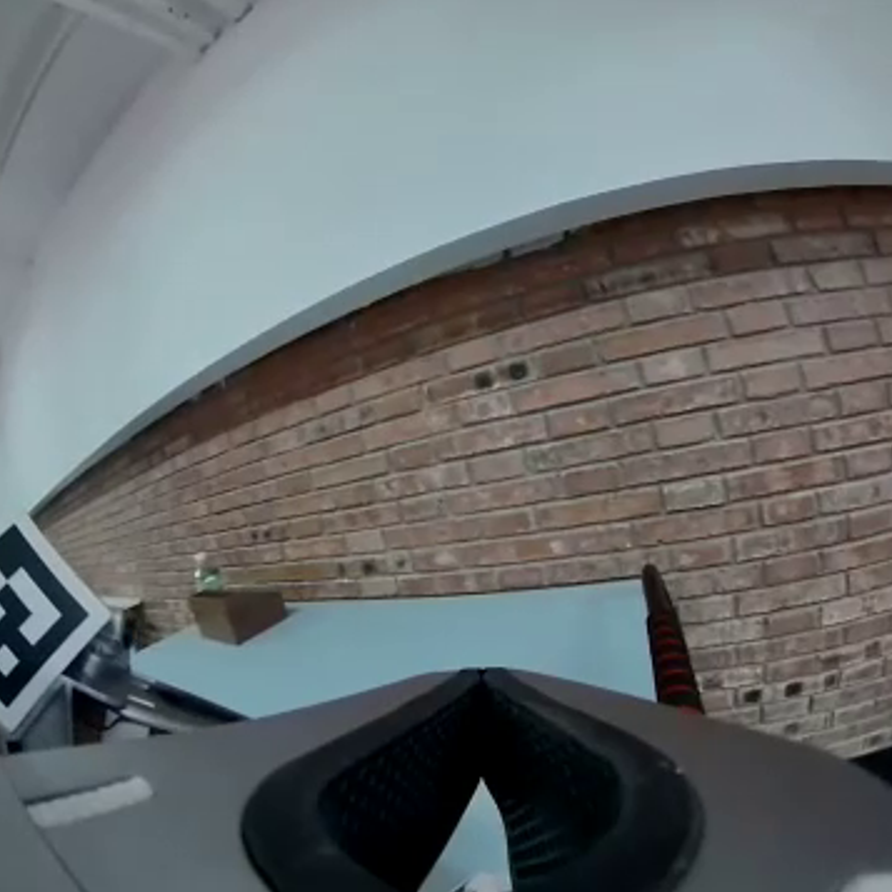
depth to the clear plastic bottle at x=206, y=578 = 851 mm
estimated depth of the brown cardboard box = 707 mm
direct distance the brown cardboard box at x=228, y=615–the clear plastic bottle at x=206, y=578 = 231 mm
